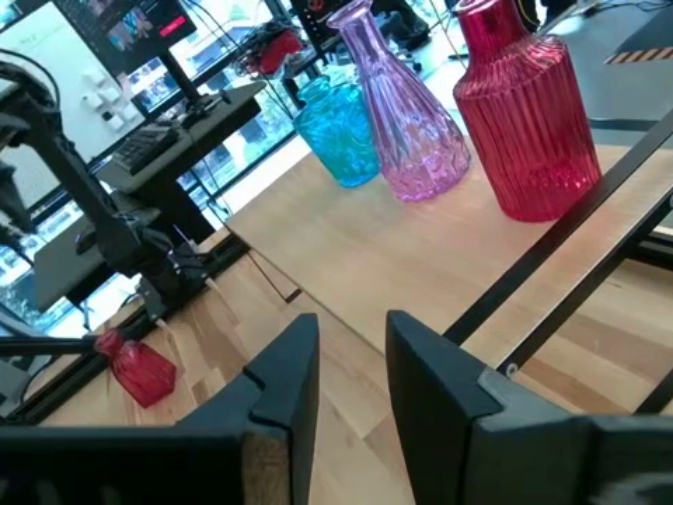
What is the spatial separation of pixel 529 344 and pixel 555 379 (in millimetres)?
162

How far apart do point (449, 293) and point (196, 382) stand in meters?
0.433

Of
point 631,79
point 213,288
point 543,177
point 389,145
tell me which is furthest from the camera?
point 631,79

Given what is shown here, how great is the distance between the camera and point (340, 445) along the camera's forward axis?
0.409 m

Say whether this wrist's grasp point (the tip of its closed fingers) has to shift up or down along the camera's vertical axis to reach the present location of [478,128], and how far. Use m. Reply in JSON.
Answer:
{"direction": "up", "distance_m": 0.087}

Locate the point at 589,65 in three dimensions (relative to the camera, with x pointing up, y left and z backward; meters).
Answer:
(0.970, -1.305, -2.418)

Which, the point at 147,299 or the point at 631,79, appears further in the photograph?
the point at 631,79

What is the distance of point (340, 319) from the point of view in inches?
12.07

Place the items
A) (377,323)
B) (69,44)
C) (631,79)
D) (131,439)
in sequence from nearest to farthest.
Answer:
1. (131,439)
2. (377,323)
3. (631,79)
4. (69,44)

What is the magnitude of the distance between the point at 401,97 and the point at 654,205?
0.561ft

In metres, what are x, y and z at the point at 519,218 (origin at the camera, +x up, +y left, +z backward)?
(0.021, -0.111, -0.285)

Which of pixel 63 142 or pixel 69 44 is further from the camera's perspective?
pixel 69 44

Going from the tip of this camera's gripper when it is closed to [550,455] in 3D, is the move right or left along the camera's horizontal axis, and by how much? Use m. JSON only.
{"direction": "right", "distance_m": 0.017}

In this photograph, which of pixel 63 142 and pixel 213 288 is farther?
pixel 213 288

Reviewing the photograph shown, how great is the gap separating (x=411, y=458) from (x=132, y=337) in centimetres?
77.2

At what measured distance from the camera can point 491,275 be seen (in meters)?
0.265

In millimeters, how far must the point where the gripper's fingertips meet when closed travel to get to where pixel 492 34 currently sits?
187

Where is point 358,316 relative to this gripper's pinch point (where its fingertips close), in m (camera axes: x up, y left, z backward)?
(-0.023, -0.010, -0.189)

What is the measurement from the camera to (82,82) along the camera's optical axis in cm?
277.4

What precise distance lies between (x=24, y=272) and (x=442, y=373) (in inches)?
140.53

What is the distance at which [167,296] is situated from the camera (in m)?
0.767

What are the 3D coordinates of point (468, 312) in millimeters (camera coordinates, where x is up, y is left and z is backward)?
(-27, -60, -211)

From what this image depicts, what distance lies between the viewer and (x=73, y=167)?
649 millimetres

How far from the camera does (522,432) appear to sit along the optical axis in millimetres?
54

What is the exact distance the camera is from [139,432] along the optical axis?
34 millimetres

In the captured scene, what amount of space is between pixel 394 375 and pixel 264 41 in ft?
9.467

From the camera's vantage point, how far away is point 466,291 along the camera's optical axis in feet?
0.873
